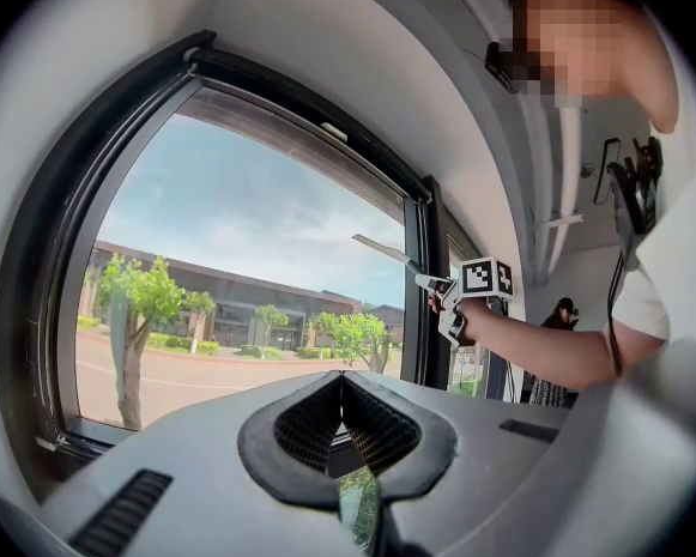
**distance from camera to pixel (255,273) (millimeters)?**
335 millimeters.

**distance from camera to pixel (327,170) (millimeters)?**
480 millimeters.

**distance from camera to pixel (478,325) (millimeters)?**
280 millimeters.

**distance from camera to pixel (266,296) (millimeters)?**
343 millimeters.

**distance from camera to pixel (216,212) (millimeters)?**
293 millimeters.

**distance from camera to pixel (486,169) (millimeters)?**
564 millimeters.

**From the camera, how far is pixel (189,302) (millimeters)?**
251 millimeters.

